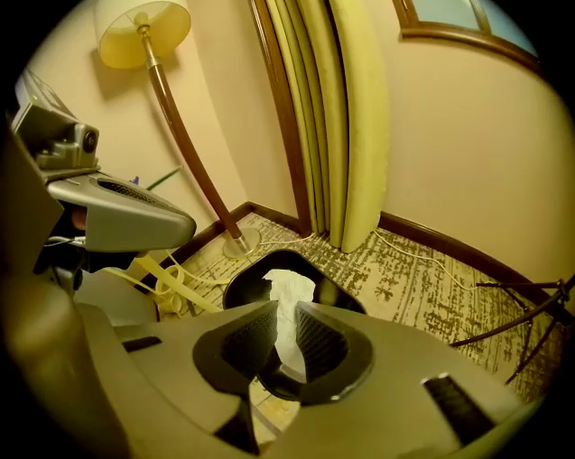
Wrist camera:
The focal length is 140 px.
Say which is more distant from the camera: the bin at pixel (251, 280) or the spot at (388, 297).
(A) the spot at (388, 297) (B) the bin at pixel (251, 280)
(A)
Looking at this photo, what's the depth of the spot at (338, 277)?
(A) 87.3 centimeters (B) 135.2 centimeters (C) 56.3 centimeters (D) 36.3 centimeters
(C)
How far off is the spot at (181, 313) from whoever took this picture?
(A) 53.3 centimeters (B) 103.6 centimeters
(A)
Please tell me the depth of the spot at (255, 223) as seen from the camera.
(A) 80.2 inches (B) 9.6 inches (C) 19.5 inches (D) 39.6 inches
(D)
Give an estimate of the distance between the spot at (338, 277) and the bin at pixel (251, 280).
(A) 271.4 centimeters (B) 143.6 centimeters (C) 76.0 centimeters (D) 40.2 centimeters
(D)
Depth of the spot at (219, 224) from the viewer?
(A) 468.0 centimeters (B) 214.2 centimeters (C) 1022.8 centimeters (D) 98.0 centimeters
(D)
